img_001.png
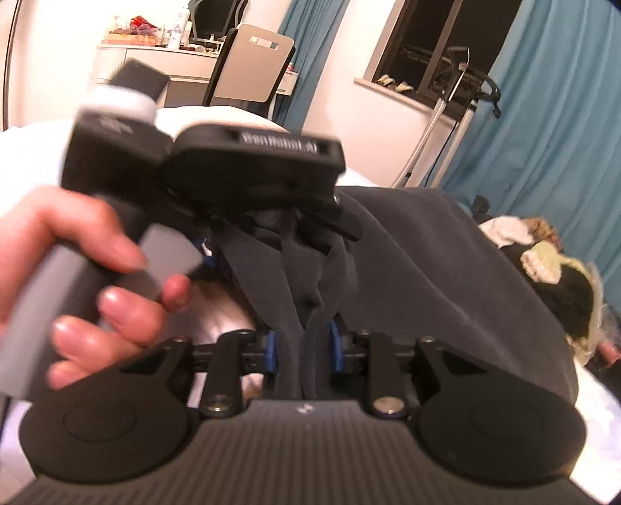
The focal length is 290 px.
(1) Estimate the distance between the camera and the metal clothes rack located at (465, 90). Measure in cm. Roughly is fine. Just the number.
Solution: 88
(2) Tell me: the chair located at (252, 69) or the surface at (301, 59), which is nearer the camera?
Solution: chair located at (252, 69)
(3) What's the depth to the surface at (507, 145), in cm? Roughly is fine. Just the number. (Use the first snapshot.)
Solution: 101
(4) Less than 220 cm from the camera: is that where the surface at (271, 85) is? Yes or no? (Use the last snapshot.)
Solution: Yes
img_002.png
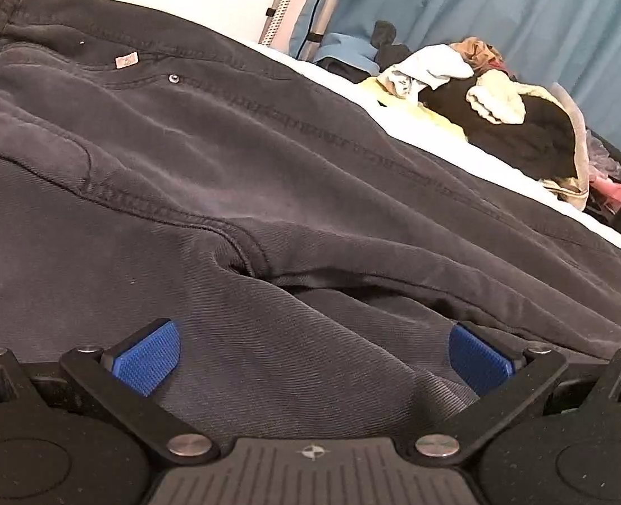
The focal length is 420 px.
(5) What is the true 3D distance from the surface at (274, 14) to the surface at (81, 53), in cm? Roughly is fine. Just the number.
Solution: 101
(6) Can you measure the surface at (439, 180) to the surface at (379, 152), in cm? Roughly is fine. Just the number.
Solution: 6
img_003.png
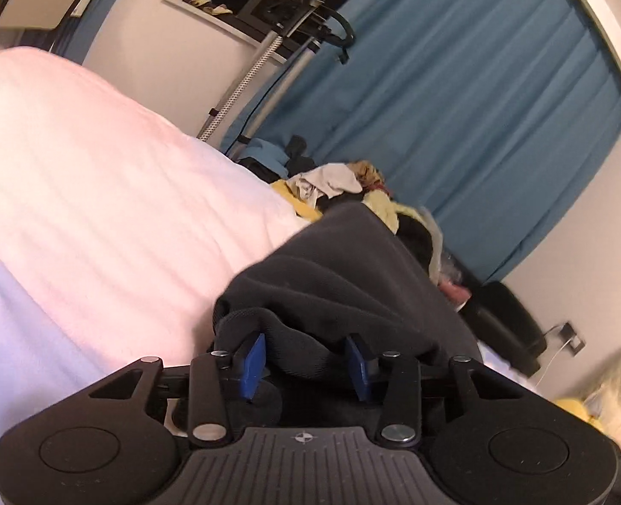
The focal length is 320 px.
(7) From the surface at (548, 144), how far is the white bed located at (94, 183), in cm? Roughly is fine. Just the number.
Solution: 193
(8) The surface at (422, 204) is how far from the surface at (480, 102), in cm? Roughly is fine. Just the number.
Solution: 60
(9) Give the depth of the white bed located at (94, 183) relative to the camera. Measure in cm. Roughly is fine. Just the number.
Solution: 22
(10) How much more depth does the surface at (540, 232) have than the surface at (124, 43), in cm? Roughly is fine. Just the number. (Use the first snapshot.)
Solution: 15
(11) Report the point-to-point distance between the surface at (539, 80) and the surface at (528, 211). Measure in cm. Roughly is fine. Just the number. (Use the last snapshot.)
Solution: 76
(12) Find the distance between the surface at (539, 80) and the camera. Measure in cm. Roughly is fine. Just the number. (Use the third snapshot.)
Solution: 115
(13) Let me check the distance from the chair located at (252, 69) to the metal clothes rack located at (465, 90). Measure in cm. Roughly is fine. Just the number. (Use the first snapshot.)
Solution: 87
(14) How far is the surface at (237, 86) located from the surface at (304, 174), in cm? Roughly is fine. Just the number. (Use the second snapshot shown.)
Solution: 11
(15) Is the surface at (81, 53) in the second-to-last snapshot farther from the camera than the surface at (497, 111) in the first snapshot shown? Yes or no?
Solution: No
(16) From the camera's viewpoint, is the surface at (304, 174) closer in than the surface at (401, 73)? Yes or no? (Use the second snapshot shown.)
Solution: Yes
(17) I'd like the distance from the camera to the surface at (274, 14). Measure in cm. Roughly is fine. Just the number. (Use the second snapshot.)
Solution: 114
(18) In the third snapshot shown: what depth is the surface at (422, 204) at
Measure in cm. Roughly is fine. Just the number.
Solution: 150
